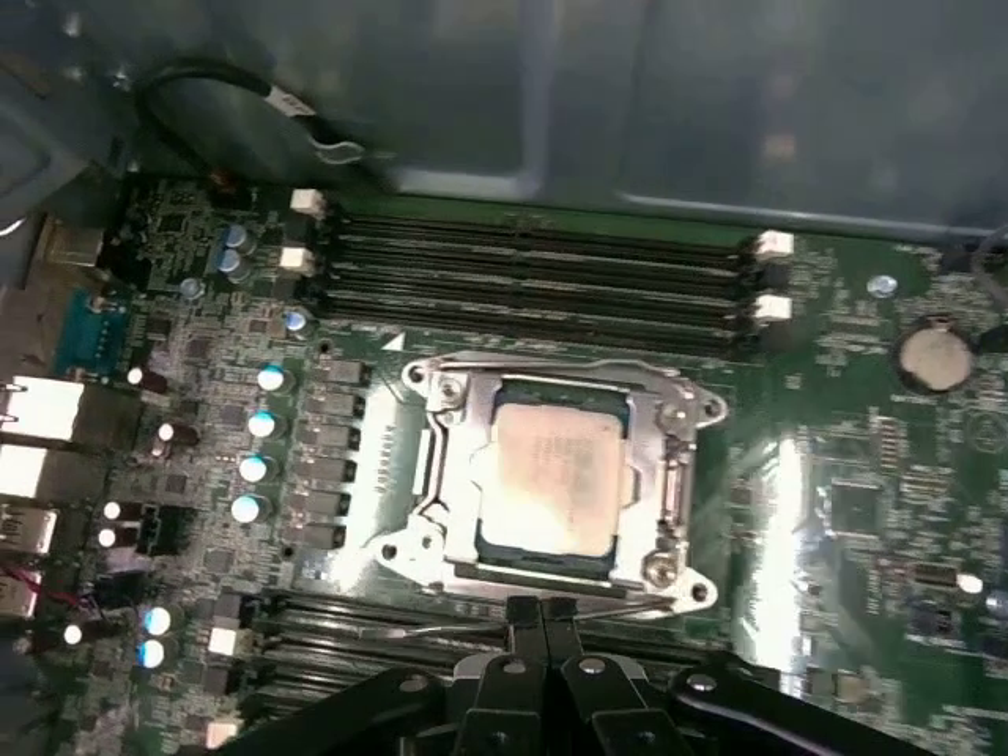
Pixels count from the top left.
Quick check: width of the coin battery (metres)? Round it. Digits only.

0.02

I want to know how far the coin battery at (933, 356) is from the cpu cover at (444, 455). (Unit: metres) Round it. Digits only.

0.15

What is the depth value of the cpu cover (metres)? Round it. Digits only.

0.19

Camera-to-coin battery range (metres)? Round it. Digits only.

0.19

